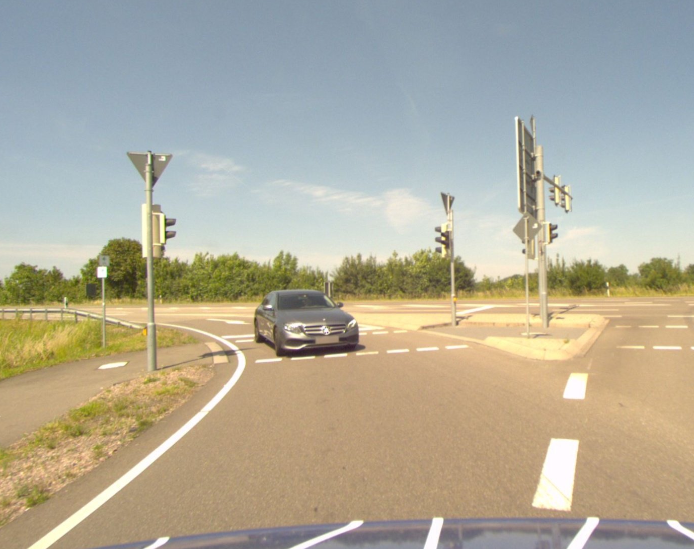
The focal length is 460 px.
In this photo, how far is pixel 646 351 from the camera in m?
8.61

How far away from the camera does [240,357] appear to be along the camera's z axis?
11924mm

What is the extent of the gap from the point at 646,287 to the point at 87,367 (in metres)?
35.8

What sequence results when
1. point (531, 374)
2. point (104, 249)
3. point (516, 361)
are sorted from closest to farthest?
point (531, 374) → point (516, 361) → point (104, 249)

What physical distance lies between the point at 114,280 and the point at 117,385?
67485 millimetres

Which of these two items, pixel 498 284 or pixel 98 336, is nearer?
pixel 98 336

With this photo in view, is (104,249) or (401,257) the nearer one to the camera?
(401,257)

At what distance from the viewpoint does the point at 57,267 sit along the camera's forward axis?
281 ft

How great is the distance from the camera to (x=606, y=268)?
110 feet

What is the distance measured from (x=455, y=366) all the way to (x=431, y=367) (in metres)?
0.48

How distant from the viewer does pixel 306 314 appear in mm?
11513

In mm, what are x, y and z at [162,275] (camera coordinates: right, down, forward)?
(-23547, 208, 67314)

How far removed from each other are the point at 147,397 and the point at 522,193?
452 inches

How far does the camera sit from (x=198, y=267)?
6157 centimetres

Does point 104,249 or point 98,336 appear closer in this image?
point 98,336

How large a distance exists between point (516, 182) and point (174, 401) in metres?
11.0

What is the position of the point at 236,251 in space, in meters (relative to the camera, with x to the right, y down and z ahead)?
(-12.52, -2.73, 59.16)

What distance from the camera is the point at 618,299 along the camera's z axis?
85.9 feet

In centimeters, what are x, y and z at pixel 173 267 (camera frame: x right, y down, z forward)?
(-2097, -85, 6367)

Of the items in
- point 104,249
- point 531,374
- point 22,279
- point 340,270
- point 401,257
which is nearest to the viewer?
point 531,374

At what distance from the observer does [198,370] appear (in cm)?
1040

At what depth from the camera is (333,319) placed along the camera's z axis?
431 inches

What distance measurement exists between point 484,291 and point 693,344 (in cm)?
3228
